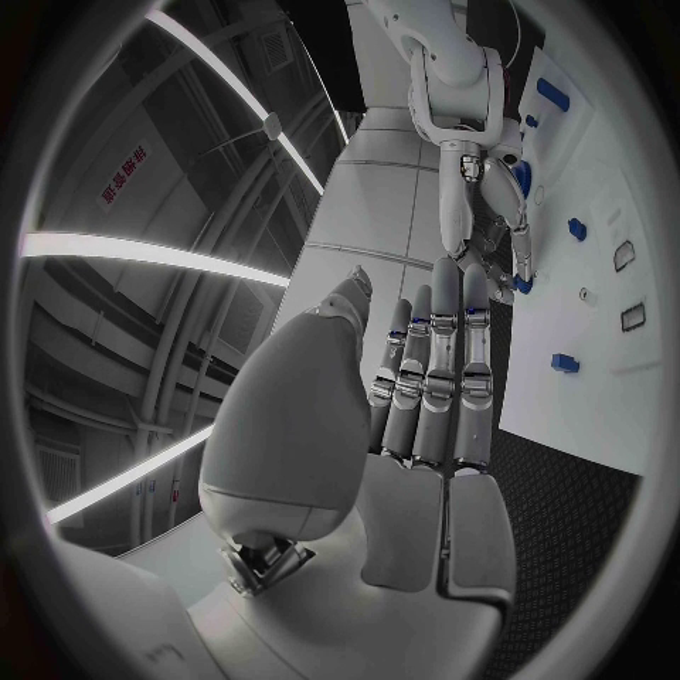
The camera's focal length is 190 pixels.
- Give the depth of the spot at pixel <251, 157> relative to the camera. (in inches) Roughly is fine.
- Looks like 78 inches.
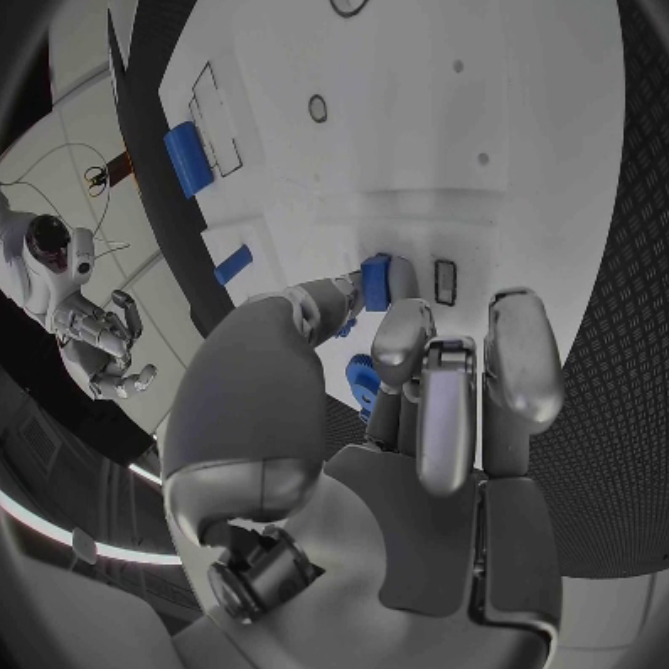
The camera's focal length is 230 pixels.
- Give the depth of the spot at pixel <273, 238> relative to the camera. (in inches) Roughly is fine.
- Looks like 8 inches.
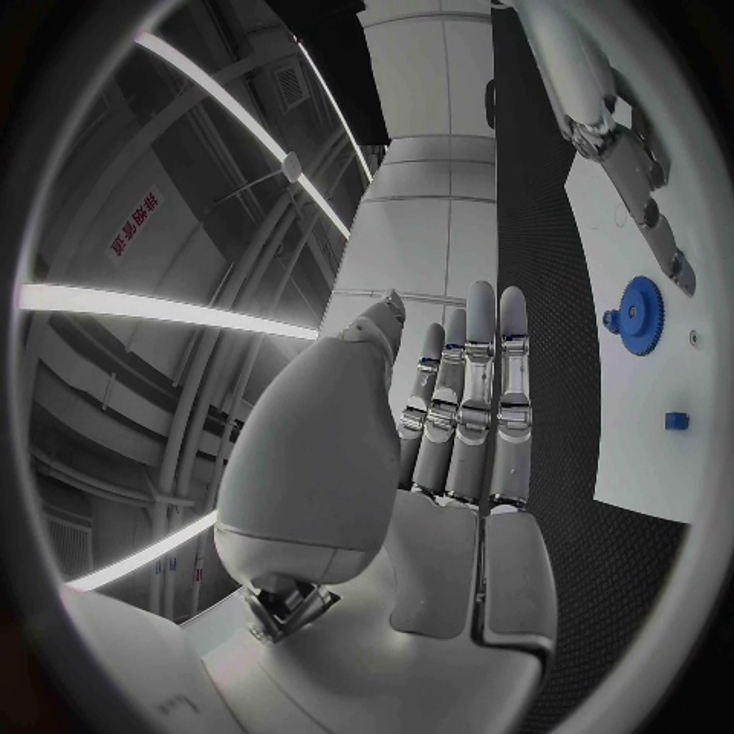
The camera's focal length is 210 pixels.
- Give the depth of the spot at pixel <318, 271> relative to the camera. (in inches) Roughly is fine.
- Looks like 125 inches.
